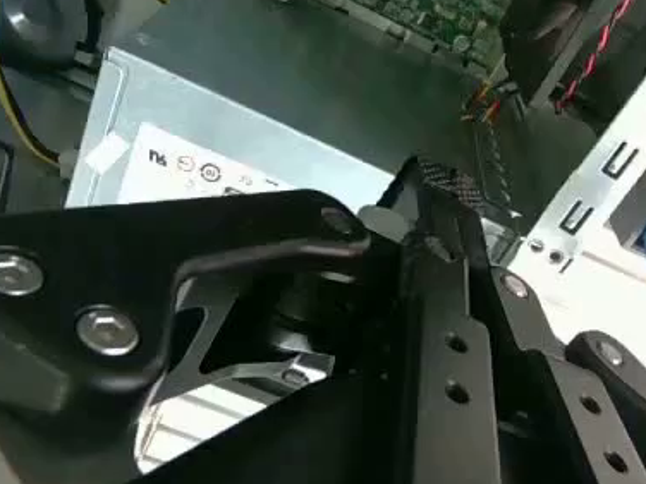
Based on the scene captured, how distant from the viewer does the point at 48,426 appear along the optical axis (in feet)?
0.234

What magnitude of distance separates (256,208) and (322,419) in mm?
39

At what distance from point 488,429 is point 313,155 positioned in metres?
0.149

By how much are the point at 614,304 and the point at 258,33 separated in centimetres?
29.1

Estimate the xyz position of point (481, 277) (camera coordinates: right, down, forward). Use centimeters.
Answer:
(3.0, 0.7, 12.5)

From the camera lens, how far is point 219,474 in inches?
2.72

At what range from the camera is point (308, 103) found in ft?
0.762

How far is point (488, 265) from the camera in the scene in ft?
0.420

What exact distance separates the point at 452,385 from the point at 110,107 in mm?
166

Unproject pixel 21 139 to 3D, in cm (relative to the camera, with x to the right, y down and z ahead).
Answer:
(-13.3, -4.5, 31.4)

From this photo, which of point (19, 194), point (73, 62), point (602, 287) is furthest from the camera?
point (602, 287)

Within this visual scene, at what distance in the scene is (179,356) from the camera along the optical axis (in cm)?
9.5

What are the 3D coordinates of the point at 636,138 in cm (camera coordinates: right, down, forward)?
(8.8, -2.9, 18.4)

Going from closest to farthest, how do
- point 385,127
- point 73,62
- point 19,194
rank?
1. point 385,127
2. point 19,194
3. point 73,62

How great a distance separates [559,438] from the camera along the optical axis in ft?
0.276

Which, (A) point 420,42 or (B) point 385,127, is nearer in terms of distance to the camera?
(B) point 385,127

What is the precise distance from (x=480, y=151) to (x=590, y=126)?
6.6 cm

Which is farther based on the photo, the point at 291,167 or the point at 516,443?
the point at 291,167

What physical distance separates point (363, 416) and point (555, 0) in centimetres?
18.3

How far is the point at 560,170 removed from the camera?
0.224 m

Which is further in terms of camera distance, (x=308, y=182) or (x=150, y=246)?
(x=308, y=182)

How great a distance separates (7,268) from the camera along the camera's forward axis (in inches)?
3.05

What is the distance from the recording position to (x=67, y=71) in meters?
0.371
